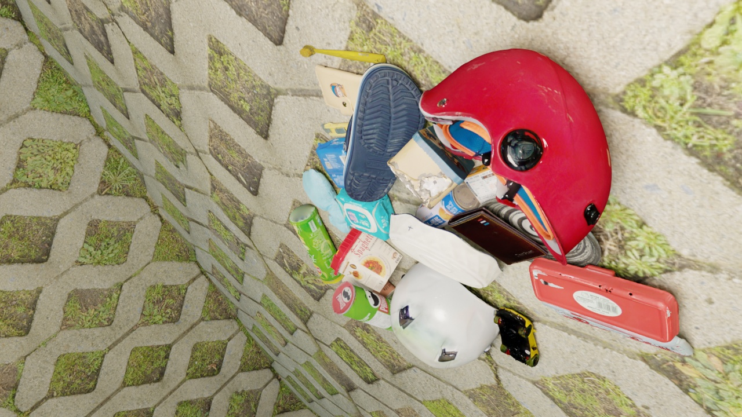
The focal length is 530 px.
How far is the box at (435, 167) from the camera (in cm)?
72.6
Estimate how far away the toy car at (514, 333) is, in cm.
97.1
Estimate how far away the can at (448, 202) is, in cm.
86.2
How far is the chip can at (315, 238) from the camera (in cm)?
133.4
